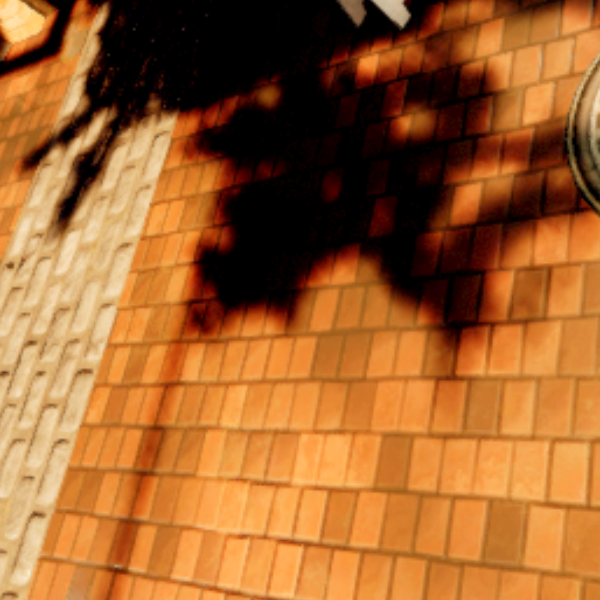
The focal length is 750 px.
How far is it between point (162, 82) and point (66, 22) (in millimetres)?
1740

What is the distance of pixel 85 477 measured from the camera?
3633 mm

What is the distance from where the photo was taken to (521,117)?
2.75 metres

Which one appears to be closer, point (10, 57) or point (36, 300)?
point (36, 300)

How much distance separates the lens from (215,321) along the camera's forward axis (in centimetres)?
345

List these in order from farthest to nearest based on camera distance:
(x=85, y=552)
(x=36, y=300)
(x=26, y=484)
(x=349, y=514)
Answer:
(x=36, y=300) → (x=26, y=484) → (x=85, y=552) → (x=349, y=514)

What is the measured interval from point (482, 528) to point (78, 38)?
4.70m

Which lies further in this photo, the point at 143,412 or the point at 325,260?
the point at 143,412

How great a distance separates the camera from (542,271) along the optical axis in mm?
2431

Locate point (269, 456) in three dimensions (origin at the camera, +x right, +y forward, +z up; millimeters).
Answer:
(-91, 2938, -599)

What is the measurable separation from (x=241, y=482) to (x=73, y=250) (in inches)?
79.7

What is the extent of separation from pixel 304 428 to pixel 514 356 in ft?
2.91

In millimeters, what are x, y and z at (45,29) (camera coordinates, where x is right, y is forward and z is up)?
(-1814, 6081, 2021)

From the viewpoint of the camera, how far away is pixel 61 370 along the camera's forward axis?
13.3 ft

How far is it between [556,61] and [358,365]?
54.6 inches

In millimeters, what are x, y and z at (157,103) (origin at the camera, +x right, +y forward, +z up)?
(-759, 4506, 1116)

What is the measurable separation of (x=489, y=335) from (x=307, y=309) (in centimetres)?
87

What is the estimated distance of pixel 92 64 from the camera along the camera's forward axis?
5256 millimetres

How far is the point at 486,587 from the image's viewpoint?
2153mm

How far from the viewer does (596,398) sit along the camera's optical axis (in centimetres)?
214

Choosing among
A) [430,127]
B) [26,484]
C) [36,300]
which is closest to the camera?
[430,127]

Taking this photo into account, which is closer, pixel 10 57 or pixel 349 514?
pixel 349 514

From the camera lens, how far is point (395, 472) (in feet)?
8.27
